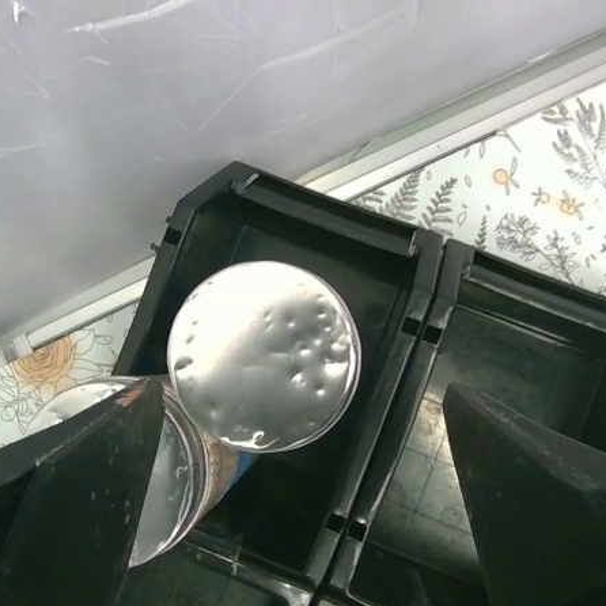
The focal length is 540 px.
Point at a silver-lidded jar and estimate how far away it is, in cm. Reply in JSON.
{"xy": [265, 356], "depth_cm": 15.6}
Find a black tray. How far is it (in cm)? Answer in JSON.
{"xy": [599, 370], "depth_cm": 29.1}
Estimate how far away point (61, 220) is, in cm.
26.9
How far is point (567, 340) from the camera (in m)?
0.291
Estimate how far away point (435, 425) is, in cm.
29.6
